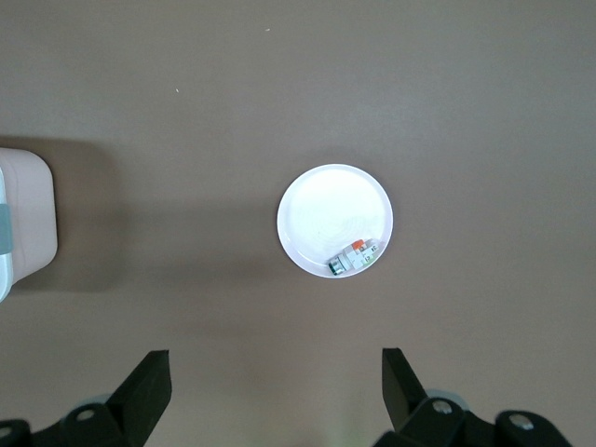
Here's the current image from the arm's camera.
the white plate at pixel x=333, y=207 side-to-side offset relative to the gripper: right 69 mm
wrist image vertical delta from the gripper's centerline to the white plate at pixel x=333, y=207: up 39 mm
the white plate at pixel x=333, y=207 depth: 584 mm
